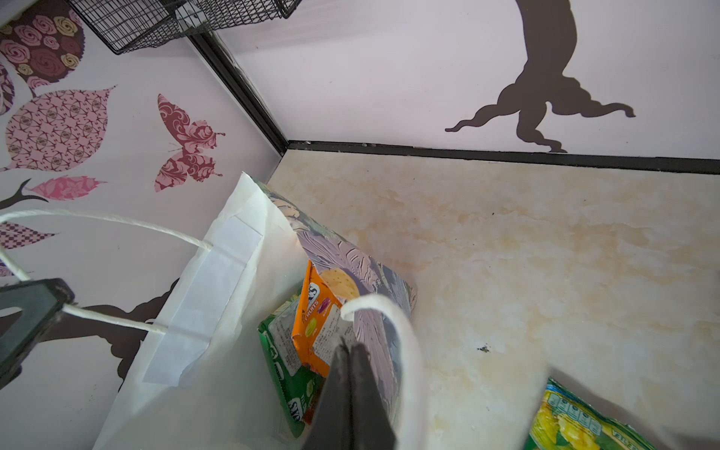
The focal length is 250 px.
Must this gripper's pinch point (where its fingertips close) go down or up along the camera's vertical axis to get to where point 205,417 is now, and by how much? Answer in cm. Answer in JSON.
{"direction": "down", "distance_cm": 10.6}

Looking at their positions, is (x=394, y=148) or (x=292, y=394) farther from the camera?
(x=394, y=148)

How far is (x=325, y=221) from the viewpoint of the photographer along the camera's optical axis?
1.723ft

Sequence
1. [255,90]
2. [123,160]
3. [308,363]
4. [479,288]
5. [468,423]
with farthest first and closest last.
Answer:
1. [255,90]
2. [123,160]
3. [479,288]
4. [468,423]
5. [308,363]

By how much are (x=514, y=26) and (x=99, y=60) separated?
63.2 centimetres

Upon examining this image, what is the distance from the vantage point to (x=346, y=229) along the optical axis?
1.629 feet

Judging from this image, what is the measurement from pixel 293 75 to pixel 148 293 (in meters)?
0.53

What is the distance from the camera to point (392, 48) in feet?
1.37

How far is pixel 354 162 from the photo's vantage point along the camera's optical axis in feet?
1.90

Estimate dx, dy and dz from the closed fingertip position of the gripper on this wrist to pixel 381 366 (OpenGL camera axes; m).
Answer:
(0.018, -0.027, -0.042)

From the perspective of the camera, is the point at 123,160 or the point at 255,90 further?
the point at 255,90

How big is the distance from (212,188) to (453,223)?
0.54 m

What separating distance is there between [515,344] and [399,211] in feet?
0.82

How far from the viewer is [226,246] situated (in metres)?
0.23

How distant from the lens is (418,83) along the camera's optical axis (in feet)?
1.47

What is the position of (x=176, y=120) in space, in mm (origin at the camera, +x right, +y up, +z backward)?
(-356, 178, -521)

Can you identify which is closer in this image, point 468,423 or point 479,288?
point 468,423

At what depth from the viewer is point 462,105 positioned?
448mm

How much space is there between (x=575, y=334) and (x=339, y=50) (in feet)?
1.72

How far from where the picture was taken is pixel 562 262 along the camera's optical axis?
339 mm

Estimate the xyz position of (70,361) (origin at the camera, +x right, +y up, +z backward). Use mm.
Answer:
(-488, -244, -441)

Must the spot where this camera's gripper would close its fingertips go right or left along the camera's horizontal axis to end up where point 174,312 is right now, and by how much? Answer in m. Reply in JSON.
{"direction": "left", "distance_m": 0.135}

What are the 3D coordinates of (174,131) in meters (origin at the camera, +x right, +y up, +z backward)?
(-0.360, 0.158, -0.519)

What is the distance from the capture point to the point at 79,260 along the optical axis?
1.412ft

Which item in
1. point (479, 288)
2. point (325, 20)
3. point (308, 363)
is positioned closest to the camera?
point (308, 363)

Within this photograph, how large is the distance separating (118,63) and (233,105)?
0.21 metres

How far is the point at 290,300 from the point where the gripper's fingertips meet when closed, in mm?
197
